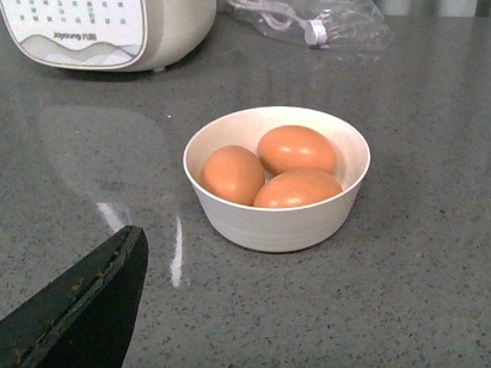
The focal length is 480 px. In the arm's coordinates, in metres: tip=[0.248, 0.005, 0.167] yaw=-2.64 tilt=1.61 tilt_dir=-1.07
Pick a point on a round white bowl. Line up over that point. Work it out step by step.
Round white bowl: at (277, 225)
Where the gripper would land: below the picture
Offset right in the picture ≈ -0.019 m
Offset up in the picture ≈ 0.134 m
Picture right, in the arm's axes = (cos(yaw), sin(yaw)) = (cos(-2.64), sin(-2.64)) = (-0.877, -0.481)
Picture up, in the arm's axes = (-sin(yaw), cos(yaw)) = (0.481, -0.877)
Move = offset right × picture right + offset up × picture up = -0.019 × (-0.877, -0.481) + 0.134 × (0.481, -0.877) = (0.081, -0.108) m
Target = tip + move = (0.248, 0.005) + (0.081, -0.108) = (0.329, -0.103) m
Distance to move = √(0.081² + (-0.108)²) = 0.135 m
Lined up to begin with (within 0.02 m)? 0.135 ≥ 0.02, so no
